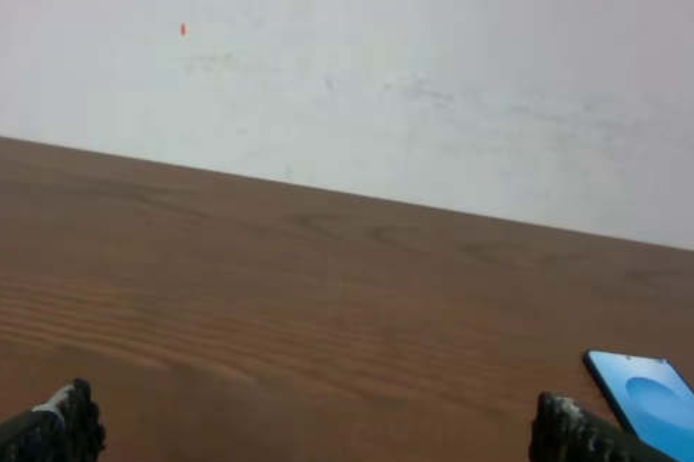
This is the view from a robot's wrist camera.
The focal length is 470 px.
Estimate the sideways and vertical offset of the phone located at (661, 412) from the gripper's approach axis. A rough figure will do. You'd move 25 centimetres right and 18 centimetres down.
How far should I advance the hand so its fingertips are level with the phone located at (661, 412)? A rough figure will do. 18 centimetres from the fingertips.
